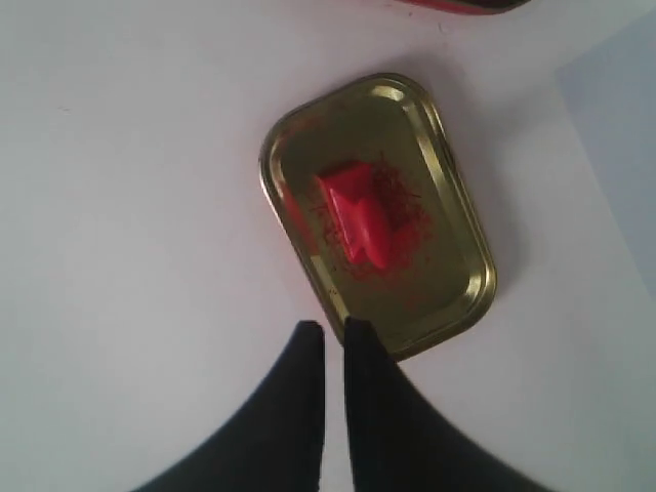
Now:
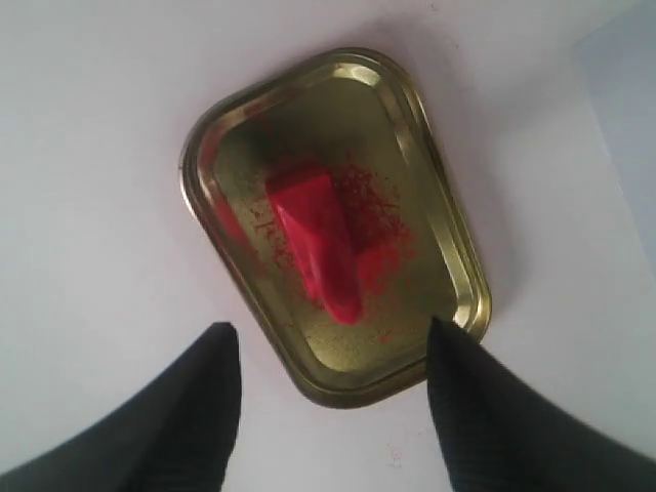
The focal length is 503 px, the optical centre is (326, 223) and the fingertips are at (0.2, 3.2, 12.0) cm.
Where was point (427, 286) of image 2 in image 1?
[443, 263]
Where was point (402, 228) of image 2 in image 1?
[423, 214]
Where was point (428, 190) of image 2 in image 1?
[444, 184]
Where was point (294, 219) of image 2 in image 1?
[342, 198]
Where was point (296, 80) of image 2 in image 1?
[343, 97]
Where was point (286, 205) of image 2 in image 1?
[336, 188]
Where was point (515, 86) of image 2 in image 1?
[511, 103]
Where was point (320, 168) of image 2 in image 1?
[360, 164]
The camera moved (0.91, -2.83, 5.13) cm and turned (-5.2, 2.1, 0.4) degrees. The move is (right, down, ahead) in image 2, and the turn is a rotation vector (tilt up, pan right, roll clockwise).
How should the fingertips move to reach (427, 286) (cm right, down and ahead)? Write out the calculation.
Same point in image 1: (443, 263)
Lens distortion: small
Corrected for the turn = (443, 263) rotated by (5.2, -2.1, -0.4) degrees = (424, 216)
Disparity in y = 216 − 286 = -70 px
Pixels from centre = 216 − 223 = -7 px
Depth = (focal length × move down − pixels from centre × move ahead) / disparity = (503 × (-2.83) − (-7) × 5.13) / (-70) = (-1423.49 − (-35.91)) / (-70) = -1387.58 / (-70) = 19.8 cm
Right of the camera = (x − centre x) × depth / focal length = (427 − 326) × 19.8 / 503 = 4.0 cm
Down from the camera = (y − centre y) × depth / focal length = (286 − 223) × 19.8 / 503 = 2.5 cm
From the fingertips = (right, down, depth) − fingertips = (4.0, 2.5, 19.8) − (0.2, 3.2, 12.0) = (3.8, -0.7, 7.8) cm
Between the fingers? no
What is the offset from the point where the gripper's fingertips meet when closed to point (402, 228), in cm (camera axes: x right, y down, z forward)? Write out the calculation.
Same point in image 1: (423, 214)
Lens distortion: small
Corrected for the turn = (423, 214) rotated by (5.2, -2.1, -0.4) degrees = (404, 168)
Disparity in y = 168 − 228 = -60 px
Pixels from centre = 168 − 223 = -55 px
Depth = (focal length × move down − pixels from centre × move ahead) / disparity = (503 × (-2.83) − (-55) × 5.13) / (-60) = (-1423.49 − (-282.15)) / (-60) = -1141.34 / (-60) = 19.0 cm
Right of the camera = (x − centre x) × depth / focal length = (402 − 326) × 19.0 / 503 = 2.9 cm
Down from the camera = (y − centre y) × depth / focal length = (228 − 223) × 19.0 / 503 = 0.2 cm
From the fingertips = (right, down, depth) − fingertips = (2.9, 0.2, 19.0) − (0.2, 3.2, 12.0) = (2.7, -3.0, 7.0) cm
Between the fingers? no
